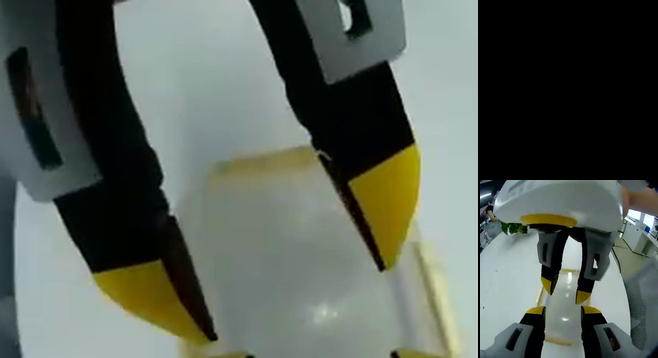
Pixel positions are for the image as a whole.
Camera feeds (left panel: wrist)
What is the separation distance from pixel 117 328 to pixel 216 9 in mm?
308

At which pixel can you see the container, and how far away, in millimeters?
[287, 286], 214 millimeters

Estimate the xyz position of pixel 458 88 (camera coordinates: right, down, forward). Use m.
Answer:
(0.177, -0.077, 0.247)

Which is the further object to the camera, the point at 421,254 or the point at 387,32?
the point at 421,254

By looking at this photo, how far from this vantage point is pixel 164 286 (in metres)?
0.091

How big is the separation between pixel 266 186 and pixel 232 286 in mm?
72

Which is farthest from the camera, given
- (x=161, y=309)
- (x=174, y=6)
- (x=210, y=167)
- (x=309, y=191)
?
(x=174, y=6)

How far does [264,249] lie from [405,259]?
91 mm

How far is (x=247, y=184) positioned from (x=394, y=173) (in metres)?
0.170

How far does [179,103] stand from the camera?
29.6 centimetres

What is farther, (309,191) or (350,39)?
(309,191)

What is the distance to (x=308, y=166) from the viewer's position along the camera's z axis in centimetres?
24.6

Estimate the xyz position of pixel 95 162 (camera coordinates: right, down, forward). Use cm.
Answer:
(-3.2, -0.4, 7.5)

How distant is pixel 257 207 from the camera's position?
24.1cm

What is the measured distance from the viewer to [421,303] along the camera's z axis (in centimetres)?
19.0

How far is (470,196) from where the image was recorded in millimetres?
209

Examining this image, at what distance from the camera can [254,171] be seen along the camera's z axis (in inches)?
9.96

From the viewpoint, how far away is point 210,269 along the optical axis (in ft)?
0.754
